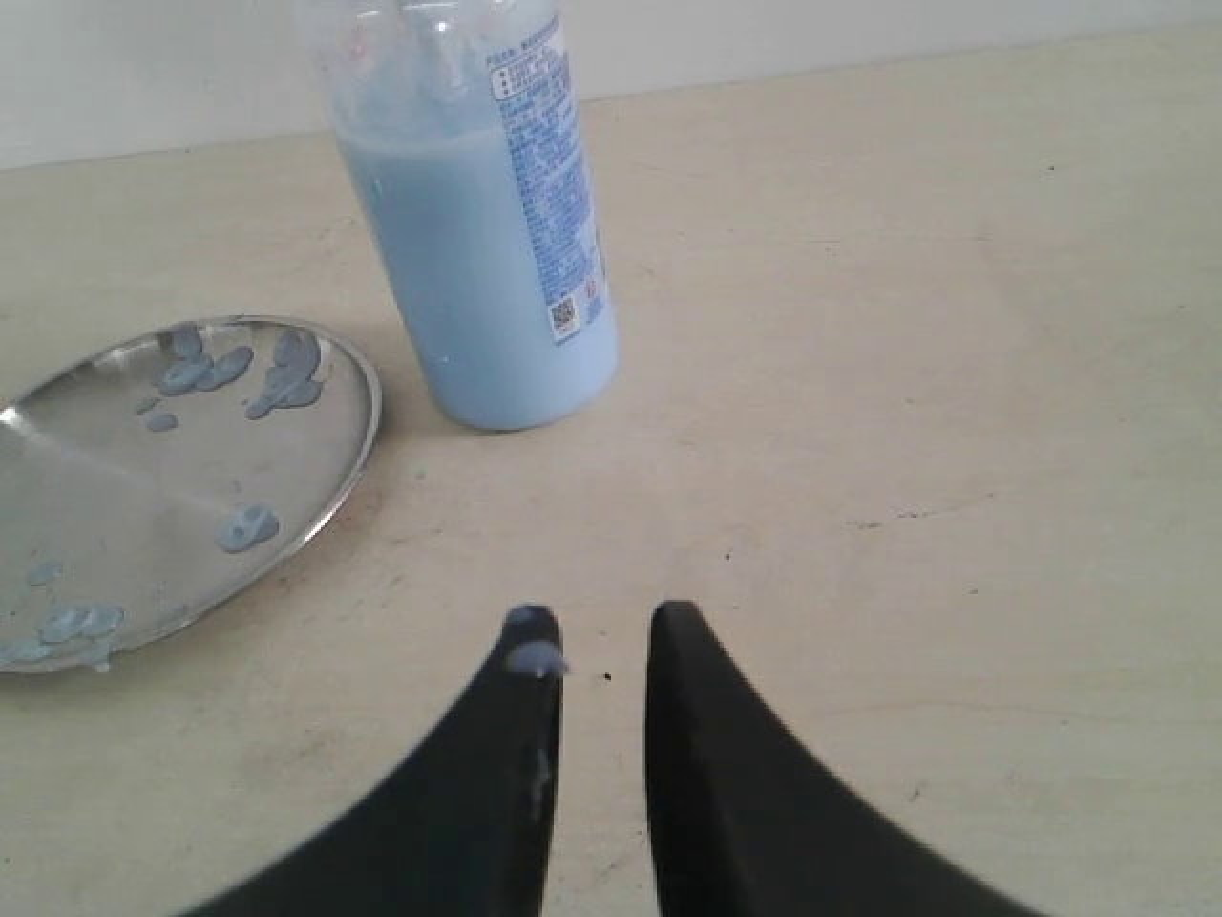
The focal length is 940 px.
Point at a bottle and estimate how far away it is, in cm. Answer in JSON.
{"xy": [489, 266], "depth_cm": 33.8}
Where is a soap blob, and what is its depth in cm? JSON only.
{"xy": [535, 660], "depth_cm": 9.9}
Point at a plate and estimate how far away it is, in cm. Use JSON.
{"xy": [115, 495], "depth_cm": 39.2}
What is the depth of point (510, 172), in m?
0.319
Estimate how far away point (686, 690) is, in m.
0.094
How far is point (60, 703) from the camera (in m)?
0.317
